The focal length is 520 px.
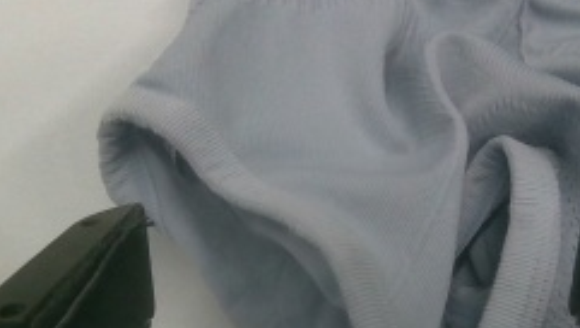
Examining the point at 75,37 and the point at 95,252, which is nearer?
the point at 95,252

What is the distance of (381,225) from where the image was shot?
13.4 cm

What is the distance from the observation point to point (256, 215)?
132 millimetres

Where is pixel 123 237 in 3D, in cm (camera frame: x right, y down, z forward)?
(-2.7, 1.2, 8.5)

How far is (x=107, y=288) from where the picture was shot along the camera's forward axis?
3.10 inches

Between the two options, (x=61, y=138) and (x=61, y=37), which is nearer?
(x=61, y=138)

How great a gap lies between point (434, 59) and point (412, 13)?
2.4 centimetres

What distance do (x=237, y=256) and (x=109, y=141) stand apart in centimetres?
4.7

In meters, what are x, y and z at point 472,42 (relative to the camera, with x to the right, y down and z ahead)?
(0.067, -0.044, 0.191)

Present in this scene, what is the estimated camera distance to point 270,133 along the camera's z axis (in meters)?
0.155

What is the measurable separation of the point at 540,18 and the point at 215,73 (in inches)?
5.44

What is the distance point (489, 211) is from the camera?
0.513 ft

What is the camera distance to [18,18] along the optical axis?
0.227m

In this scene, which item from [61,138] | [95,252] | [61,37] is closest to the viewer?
[95,252]

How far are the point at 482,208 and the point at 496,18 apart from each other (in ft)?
0.308

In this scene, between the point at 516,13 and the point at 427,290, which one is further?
the point at 516,13

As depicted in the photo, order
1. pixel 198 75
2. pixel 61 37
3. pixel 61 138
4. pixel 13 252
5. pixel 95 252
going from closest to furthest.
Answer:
pixel 95 252
pixel 198 75
pixel 13 252
pixel 61 138
pixel 61 37

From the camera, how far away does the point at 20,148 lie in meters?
0.197

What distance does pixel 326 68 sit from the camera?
174mm

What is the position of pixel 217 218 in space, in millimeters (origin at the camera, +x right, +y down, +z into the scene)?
(-20, 15, 148)

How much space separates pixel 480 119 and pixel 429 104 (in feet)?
0.064

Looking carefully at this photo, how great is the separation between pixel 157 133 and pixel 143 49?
0.348 feet

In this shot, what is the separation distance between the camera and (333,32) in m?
0.181
